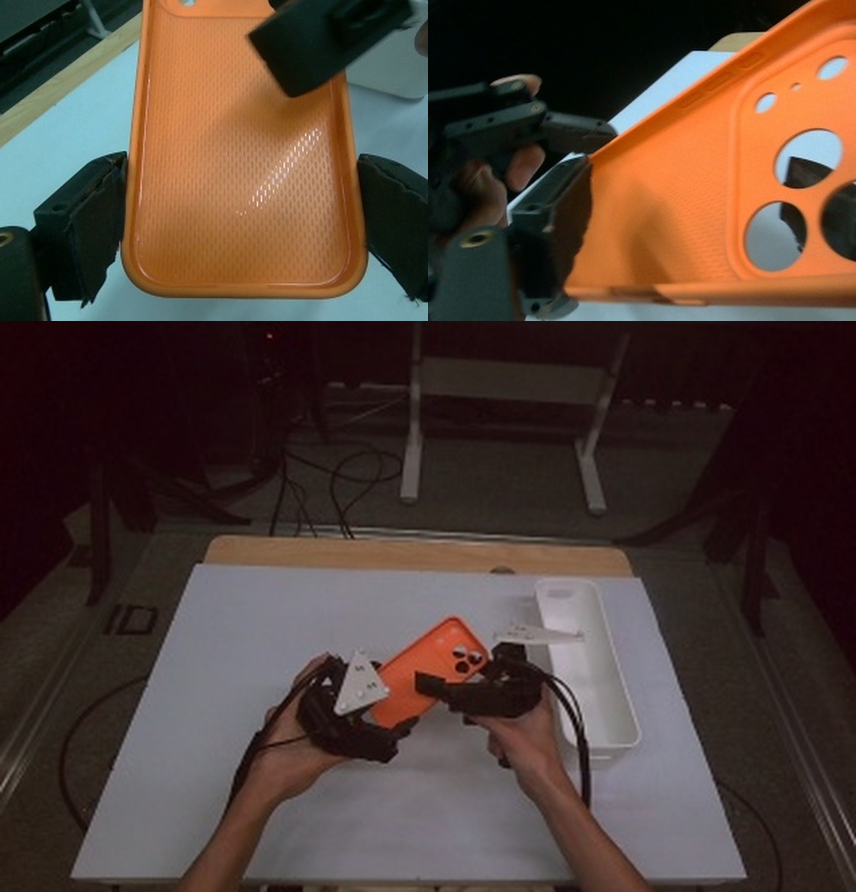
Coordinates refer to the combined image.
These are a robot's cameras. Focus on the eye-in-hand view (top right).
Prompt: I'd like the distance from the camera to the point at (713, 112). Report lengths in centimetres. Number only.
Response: 9

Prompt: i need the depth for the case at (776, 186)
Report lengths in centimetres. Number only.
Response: 6

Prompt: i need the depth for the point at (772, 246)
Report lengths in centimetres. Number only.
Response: 22

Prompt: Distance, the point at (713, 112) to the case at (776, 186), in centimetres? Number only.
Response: 3

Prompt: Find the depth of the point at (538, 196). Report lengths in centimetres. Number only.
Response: 10

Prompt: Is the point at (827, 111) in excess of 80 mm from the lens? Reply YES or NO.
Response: NO

